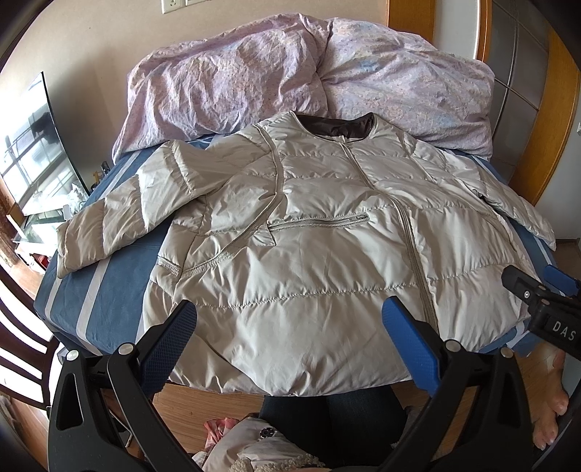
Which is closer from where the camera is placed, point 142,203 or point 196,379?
point 196,379

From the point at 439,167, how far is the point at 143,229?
55.7 centimetres

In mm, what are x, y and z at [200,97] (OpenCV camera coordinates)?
(-221, -343, 446)

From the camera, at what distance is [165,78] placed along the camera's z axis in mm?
430

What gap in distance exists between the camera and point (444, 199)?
10.52 inches

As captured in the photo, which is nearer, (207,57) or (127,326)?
(127,326)

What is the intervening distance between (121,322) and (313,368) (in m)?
0.245

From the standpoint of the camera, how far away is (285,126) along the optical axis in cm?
44.6

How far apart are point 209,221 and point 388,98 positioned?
0.499 m

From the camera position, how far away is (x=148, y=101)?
1.442 ft

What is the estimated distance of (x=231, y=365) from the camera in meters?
0.167

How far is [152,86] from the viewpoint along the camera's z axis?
16.64 inches

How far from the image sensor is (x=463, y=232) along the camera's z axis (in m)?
0.228

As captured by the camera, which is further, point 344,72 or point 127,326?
point 344,72

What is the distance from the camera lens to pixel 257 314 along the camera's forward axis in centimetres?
19.1

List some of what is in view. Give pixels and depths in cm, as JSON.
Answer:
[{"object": "puffy jacket", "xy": [308, 254], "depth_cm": 21.8}, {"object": "striped bed", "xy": [120, 286], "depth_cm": 24.6}]

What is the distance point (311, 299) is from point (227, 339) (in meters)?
0.086

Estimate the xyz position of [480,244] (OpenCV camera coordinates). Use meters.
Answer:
(0.251, 0.011, 0.214)
